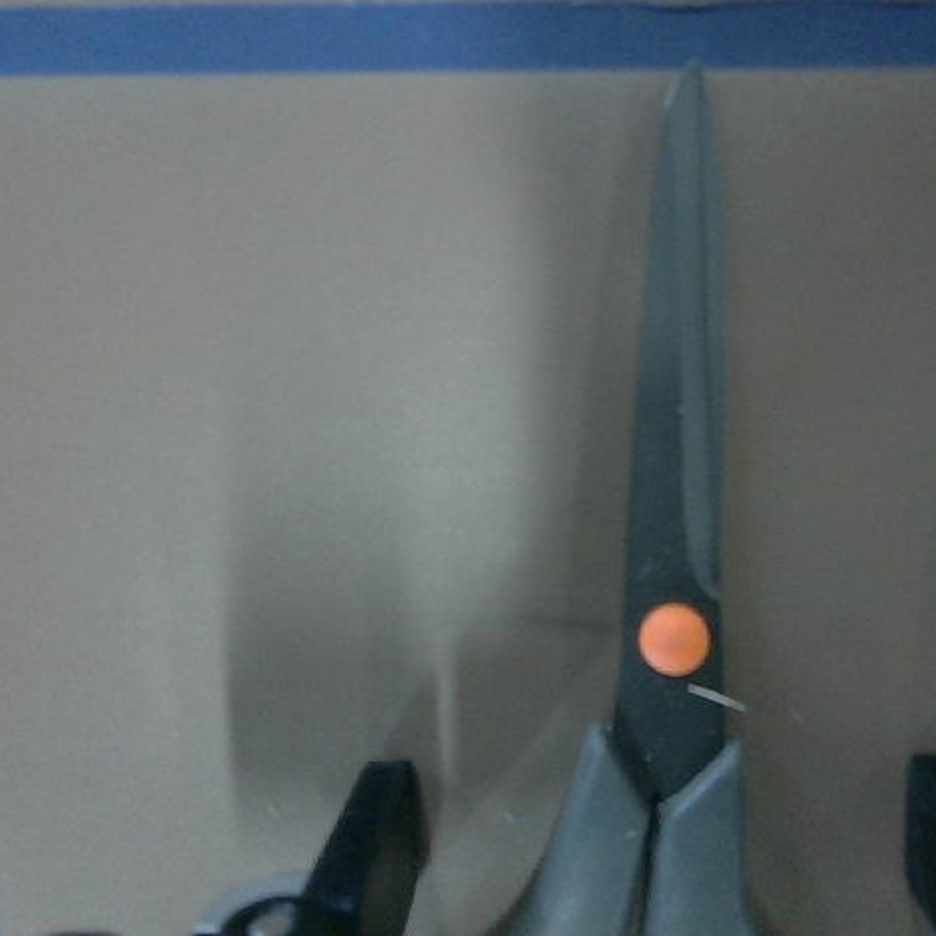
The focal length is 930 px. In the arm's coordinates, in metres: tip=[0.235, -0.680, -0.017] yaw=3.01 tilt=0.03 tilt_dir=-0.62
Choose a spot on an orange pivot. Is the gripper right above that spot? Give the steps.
Orange pivot: at (673, 639)
Spot straight below the gripper: (653, 790)
Error right in the picture ≈ 0.002 m
Error up in the picture ≈ 0.034 m
Picture right, in the arm's axes = (cos(yaw), sin(yaw)) = (cos(3.01), sin(3.01)) = (-0.991, 0.131)
Picture up, in the arm's axes = (-sin(yaw), cos(yaw)) = (-0.131, -0.991)
Move = error right × picture right + error up × picture up = 0.002 × (-0.991, 0.131) + 0.034 × (-0.131, -0.991) = (-0.006, -0.033) m
Target = tip + move = (0.235, -0.680) + (-0.006, -0.033) = (0.229, -0.713) m
Length of the move = √((-0.006)² + (-0.033)²) = 0.034 m
Lined up (within 0.02 m)? 0.034 ≥ 0.02, so no
